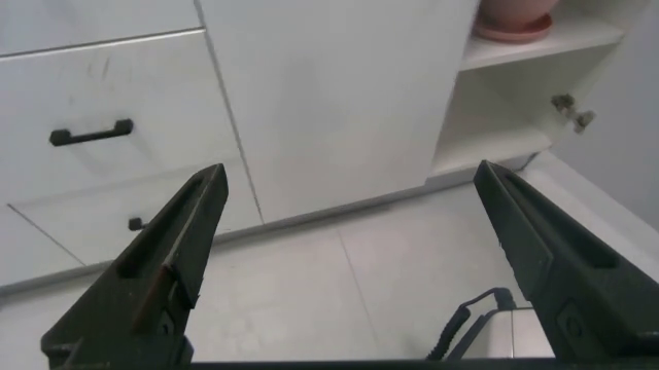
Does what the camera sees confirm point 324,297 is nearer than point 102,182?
No

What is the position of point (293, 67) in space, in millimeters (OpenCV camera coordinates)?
(-55, -174, 478)

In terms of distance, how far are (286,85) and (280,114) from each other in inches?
2.03

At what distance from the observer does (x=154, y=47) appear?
0.409 metres

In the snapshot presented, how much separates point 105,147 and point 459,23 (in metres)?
0.561

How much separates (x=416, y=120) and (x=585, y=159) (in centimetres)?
47.9

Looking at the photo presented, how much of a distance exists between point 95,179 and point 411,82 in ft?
1.769

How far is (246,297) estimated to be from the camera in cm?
74.6

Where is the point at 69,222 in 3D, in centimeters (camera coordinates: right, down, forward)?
(-47.2, 5.9, 59.5)

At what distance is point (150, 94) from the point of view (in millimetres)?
450

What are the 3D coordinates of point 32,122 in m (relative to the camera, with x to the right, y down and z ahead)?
(-0.398, -0.089, 0.439)

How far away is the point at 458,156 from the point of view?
84.4cm

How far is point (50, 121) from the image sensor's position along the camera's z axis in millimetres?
443

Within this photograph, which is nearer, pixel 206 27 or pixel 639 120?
pixel 206 27

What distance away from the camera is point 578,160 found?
2.687ft

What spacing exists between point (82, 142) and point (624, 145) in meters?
1.002

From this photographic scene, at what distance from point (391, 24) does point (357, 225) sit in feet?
1.658

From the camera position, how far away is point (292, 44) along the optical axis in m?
0.453

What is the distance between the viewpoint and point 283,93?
0.505 m

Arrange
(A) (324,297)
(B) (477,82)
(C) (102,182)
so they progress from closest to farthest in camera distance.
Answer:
(C) (102,182)
(A) (324,297)
(B) (477,82)

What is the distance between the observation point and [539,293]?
9.2 centimetres

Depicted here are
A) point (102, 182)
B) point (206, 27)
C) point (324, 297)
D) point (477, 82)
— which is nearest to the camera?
point (206, 27)

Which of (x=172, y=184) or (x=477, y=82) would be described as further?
(x=477, y=82)
